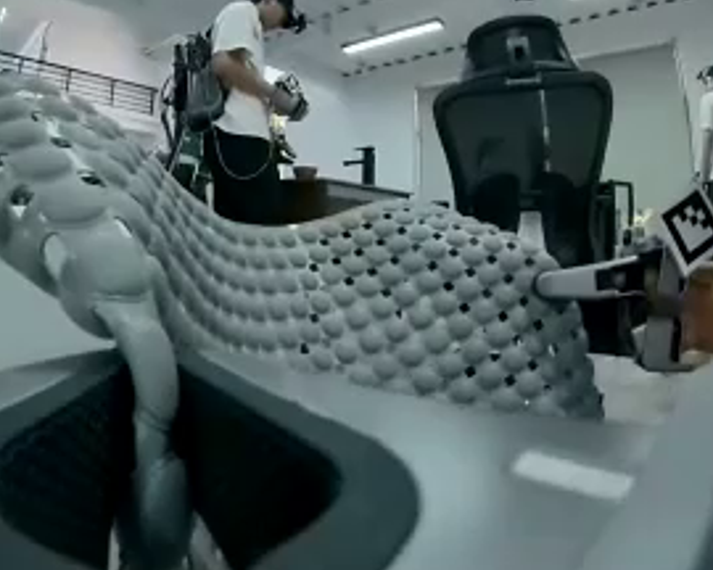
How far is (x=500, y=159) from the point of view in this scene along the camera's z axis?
1322mm

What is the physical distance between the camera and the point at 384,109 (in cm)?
528.5

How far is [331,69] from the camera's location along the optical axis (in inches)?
192.39

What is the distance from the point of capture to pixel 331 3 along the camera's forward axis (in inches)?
169.95

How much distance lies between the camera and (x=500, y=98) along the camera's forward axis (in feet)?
4.03

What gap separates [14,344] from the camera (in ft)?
0.97

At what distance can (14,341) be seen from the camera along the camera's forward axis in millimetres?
295

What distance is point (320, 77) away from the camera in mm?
4854
